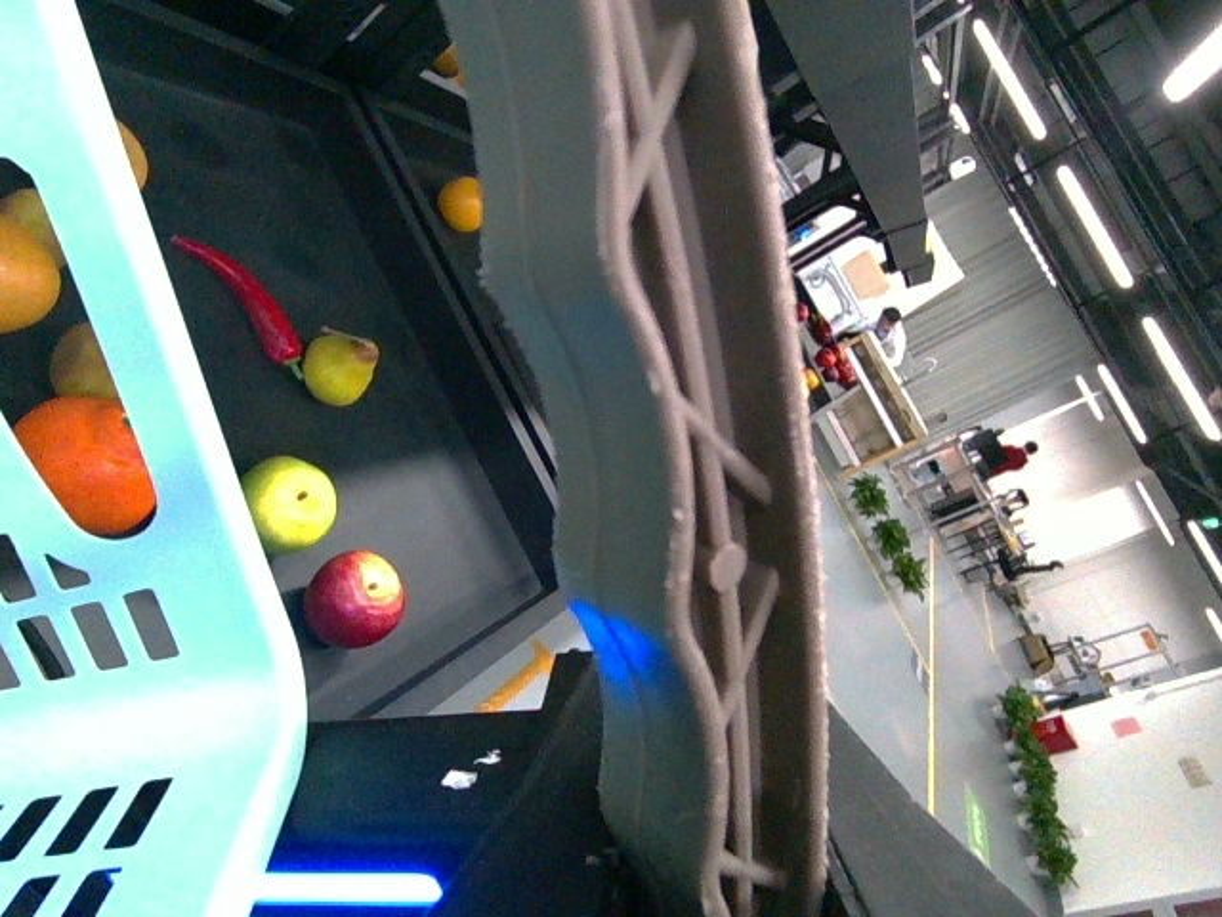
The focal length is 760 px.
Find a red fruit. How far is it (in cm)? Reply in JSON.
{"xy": [354, 593], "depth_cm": 62.7}
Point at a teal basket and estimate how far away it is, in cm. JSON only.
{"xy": [155, 686], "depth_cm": 23.2}
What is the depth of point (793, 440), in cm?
6.5
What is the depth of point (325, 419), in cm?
76.6
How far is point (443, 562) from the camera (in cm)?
81.9
